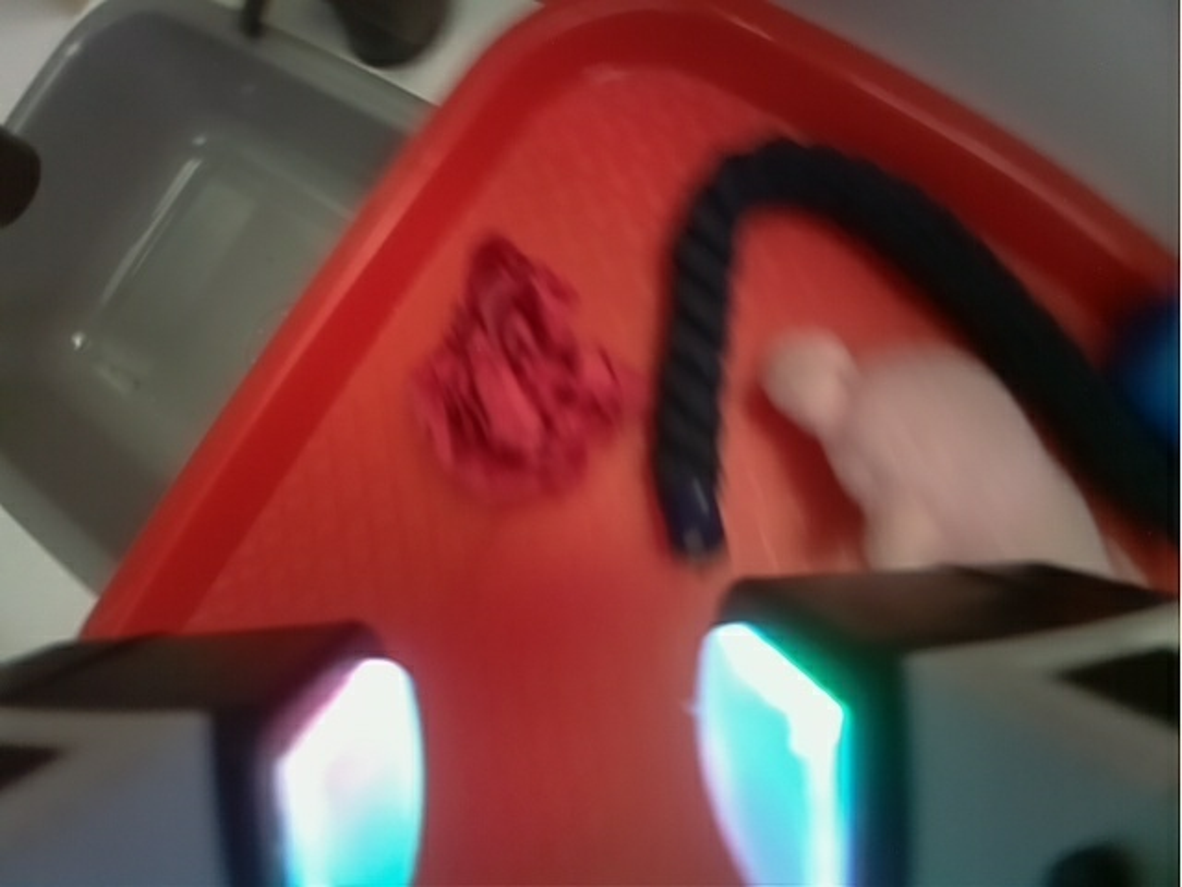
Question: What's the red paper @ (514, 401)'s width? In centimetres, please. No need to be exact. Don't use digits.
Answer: five centimetres

